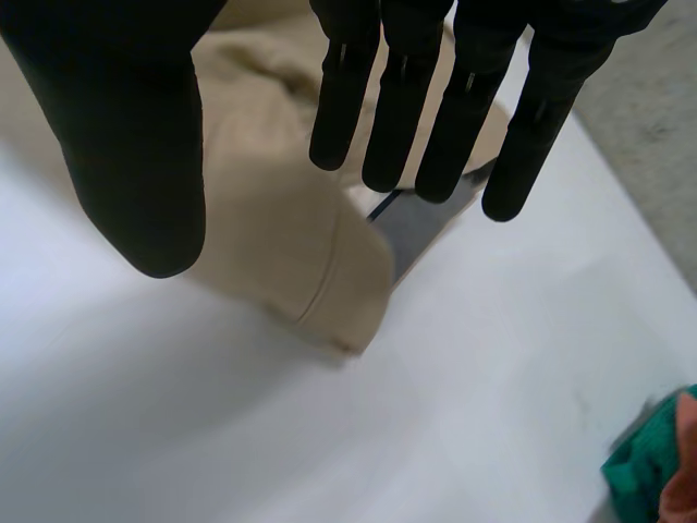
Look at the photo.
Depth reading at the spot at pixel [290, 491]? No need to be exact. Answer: about 204 millimeters
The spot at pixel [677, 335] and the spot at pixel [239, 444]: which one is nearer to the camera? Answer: the spot at pixel [239, 444]
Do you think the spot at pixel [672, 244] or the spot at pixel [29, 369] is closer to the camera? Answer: the spot at pixel [29, 369]
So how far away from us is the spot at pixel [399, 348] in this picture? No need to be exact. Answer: about 273 millimeters
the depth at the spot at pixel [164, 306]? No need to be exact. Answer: about 211 millimeters
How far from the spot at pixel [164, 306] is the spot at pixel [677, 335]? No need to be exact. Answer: about 555 millimeters
